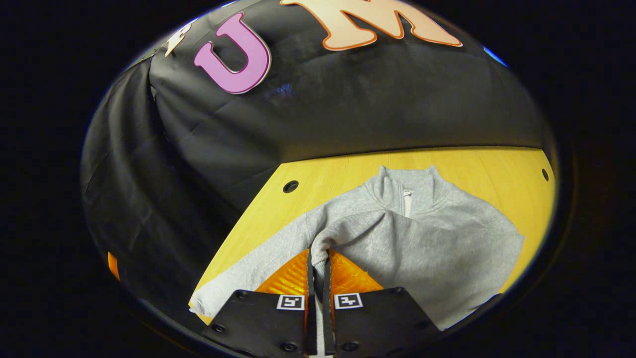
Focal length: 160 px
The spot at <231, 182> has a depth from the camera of 603 mm.
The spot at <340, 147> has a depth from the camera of 438 mm.
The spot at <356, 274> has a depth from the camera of 91 mm.
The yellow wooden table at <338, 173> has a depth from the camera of 426 mm.
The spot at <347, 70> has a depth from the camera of 262 mm.
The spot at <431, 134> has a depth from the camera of 309 mm.
